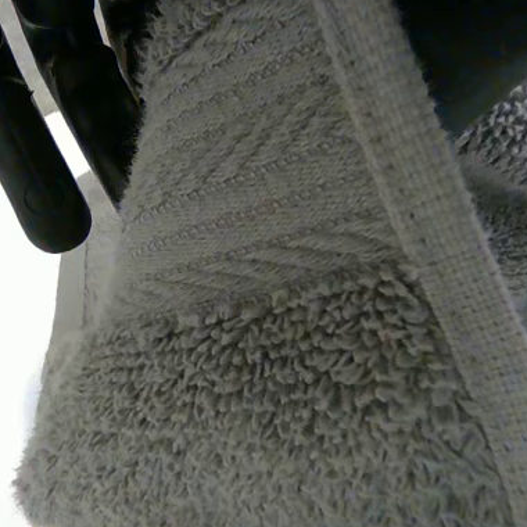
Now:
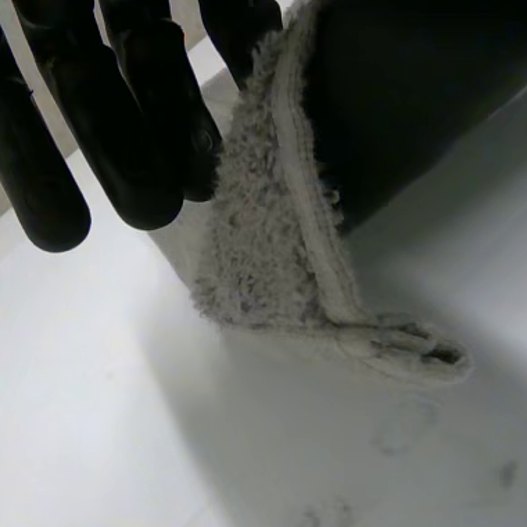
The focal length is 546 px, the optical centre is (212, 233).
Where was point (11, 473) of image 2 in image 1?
out of view
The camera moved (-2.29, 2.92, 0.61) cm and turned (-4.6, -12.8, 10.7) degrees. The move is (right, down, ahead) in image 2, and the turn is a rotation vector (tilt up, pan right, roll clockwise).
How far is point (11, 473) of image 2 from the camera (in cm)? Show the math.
In image 1: out of view, so can't triangulate
Estimated depth: about 31.0 cm
